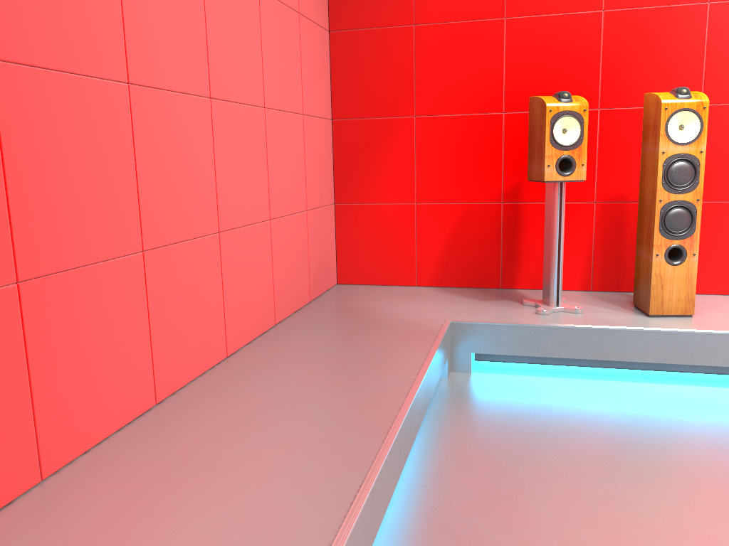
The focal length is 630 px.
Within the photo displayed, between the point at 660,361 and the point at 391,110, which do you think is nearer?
the point at 660,361

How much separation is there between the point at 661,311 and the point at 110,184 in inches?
96.4

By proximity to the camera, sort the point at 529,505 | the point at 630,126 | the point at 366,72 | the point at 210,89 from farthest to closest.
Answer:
the point at 366,72 → the point at 630,126 → the point at 210,89 → the point at 529,505

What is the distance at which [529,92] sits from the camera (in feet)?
11.3

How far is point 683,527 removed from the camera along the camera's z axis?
1.73 metres

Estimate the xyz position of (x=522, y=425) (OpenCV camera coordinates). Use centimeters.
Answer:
(60, 58, 241)

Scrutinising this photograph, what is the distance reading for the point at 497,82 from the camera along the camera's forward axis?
3485mm

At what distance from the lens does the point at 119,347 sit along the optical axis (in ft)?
6.04

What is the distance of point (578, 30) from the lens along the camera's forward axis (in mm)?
3338

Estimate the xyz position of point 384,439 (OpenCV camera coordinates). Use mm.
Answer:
(54, 462, 1746)

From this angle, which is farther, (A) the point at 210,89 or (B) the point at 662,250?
(B) the point at 662,250

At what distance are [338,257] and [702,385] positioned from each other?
2.08 m

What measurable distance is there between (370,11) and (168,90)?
1892mm

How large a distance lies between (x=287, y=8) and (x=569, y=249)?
1.97 m

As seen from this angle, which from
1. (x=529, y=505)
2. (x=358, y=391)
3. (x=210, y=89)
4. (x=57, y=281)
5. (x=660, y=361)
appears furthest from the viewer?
(x=660, y=361)

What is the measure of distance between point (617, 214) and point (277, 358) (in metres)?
2.09

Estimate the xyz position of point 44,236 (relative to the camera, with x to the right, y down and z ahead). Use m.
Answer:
(-0.78, -0.09, 1.54)

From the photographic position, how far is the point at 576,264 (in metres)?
3.56

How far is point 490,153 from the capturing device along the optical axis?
3.56m

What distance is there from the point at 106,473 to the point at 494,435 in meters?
1.35

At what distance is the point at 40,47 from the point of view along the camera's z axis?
152 cm

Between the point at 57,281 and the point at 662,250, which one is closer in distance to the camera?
the point at 57,281

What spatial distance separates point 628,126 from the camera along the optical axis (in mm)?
3363
